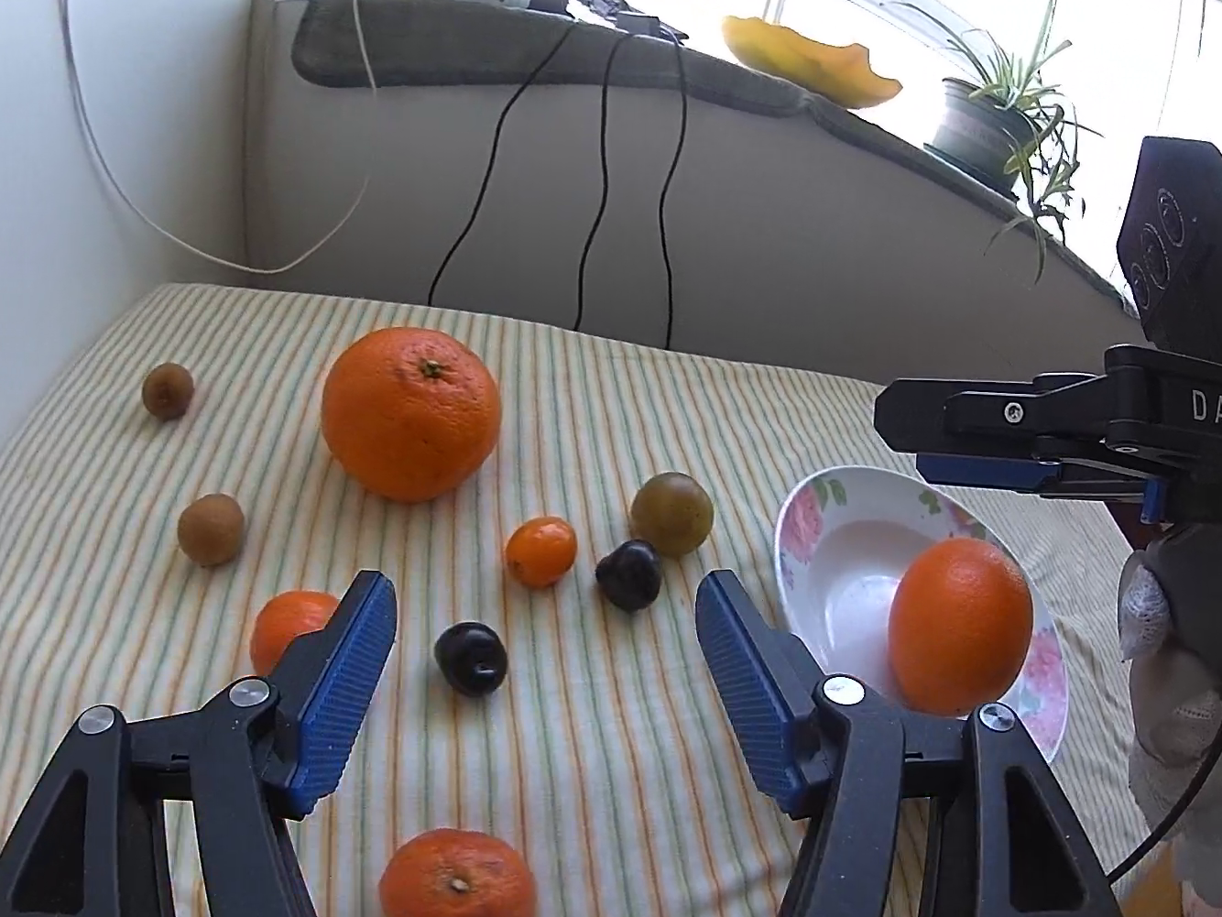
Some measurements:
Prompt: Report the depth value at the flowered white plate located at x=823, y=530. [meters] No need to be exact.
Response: Looks like 0.23m.

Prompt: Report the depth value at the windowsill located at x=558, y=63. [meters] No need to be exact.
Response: Looks like 0.36m.

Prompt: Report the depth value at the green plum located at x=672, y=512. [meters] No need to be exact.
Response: Looks like 0.22m.

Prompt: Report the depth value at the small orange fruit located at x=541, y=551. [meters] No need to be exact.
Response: Looks like 0.20m.

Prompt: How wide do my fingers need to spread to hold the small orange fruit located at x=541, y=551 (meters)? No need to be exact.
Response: Looks like 0.03m.

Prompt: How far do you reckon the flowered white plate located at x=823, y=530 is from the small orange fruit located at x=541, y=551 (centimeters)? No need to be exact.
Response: Estimated: 13cm.

